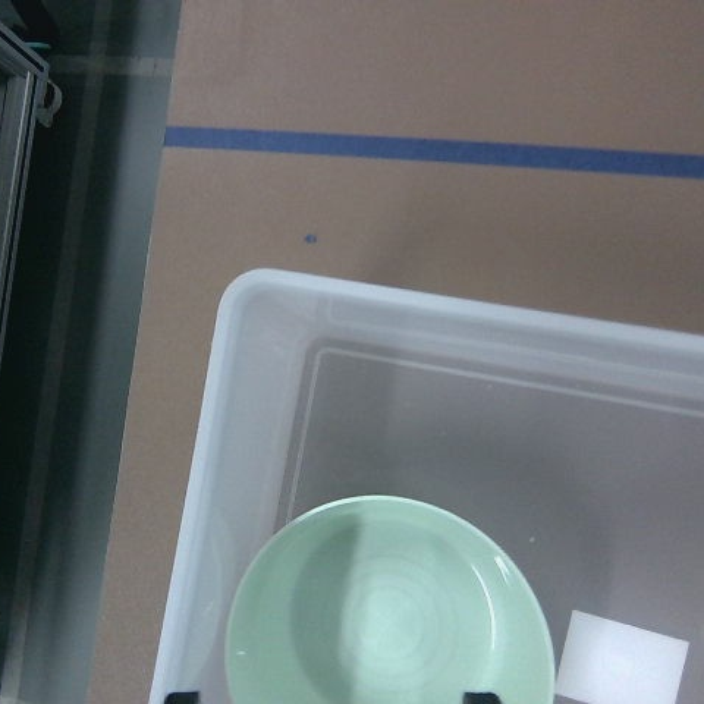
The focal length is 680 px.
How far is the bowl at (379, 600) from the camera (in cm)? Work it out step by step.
Real size ~ 12.0 cm
Opposite edges: (235, 599), (536, 599)
Size in the image = 536 - 235 = 301 px
Distance = focal length * real size / size in the image = 680 * 12.0 / 301 = 27.1 cm
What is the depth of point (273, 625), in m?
0.299
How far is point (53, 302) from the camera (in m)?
1.253
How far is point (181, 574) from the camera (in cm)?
21.3
